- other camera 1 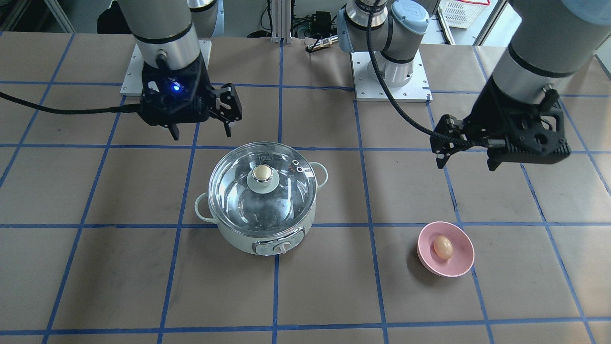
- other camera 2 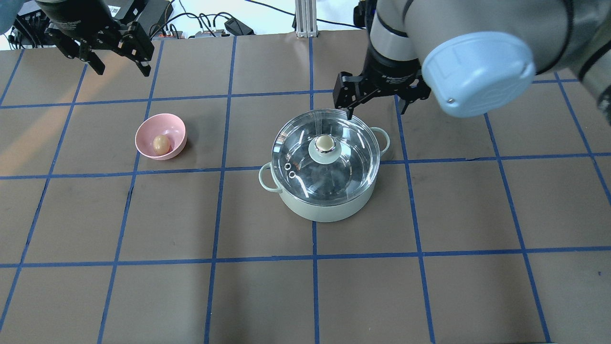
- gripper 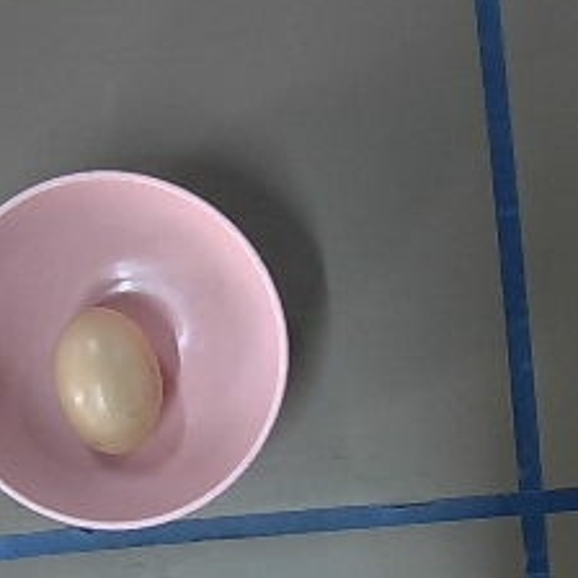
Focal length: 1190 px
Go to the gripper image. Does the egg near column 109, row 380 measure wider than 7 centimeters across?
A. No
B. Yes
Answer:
A
